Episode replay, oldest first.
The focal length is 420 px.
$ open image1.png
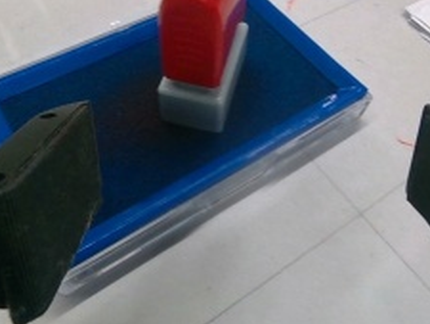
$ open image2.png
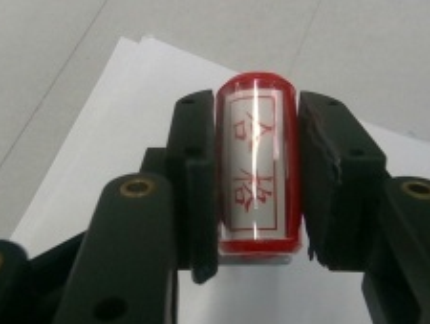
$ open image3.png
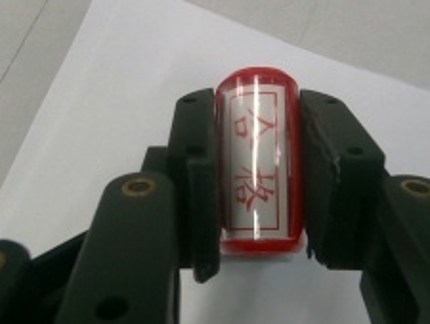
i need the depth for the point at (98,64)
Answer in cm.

About 14.6 cm from the camera.

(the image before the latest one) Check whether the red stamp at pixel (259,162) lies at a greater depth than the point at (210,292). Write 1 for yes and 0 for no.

0

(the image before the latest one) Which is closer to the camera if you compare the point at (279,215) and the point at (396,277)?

It's the point at (396,277).

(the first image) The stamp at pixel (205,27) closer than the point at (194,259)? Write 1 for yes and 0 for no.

1

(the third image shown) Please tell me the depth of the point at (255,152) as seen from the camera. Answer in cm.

About 10.4 cm from the camera.

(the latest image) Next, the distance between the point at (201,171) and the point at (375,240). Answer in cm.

It comes to 3.7 cm.

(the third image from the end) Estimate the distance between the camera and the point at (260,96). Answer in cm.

About 16.5 cm from the camera.

